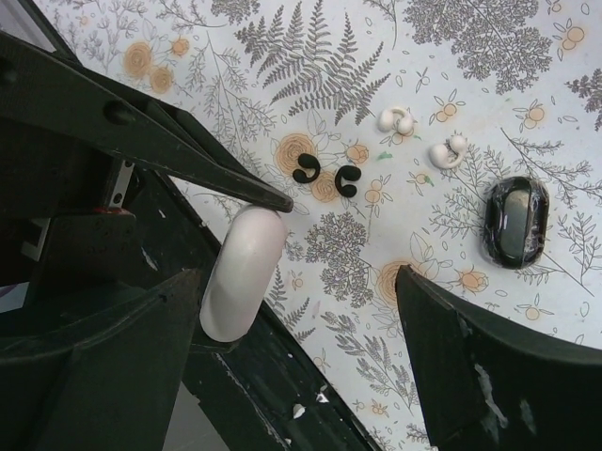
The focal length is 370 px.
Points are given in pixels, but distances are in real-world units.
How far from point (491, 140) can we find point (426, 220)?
7.8 centimetres

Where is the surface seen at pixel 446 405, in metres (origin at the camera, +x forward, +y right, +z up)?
(0.101, 0.040, -0.048)

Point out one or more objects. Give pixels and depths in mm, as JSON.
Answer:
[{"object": "black oval case", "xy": [515, 221], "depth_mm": 257}]

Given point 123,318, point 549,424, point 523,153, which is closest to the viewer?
point 549,424

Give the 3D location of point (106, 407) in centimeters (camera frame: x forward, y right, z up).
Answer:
(8.0, -4.3, -3.9)

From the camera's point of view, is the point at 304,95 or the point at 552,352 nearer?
the point at 552,352

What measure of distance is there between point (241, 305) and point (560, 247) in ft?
0.800

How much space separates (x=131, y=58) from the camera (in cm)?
40.0

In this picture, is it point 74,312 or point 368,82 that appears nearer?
point 74,312

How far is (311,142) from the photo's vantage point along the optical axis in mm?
332

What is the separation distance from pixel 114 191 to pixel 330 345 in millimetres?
224

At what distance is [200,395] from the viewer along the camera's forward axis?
376mm

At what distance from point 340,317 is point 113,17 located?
1.335 feet

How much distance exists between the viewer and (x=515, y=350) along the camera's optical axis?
2.75 inches

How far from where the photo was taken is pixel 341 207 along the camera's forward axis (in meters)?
0.324

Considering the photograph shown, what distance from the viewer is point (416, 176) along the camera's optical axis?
303 mm

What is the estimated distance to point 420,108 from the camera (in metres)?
0.300

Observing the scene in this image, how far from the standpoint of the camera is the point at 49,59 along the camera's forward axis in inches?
4.26
